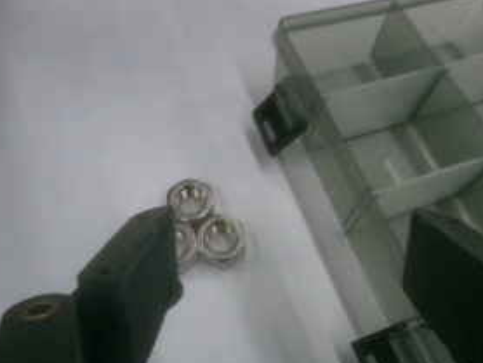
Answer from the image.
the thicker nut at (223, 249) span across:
0.020 m
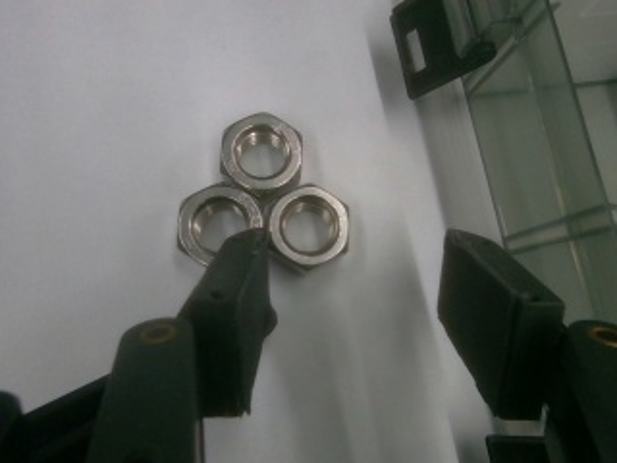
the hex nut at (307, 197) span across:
0.020 m
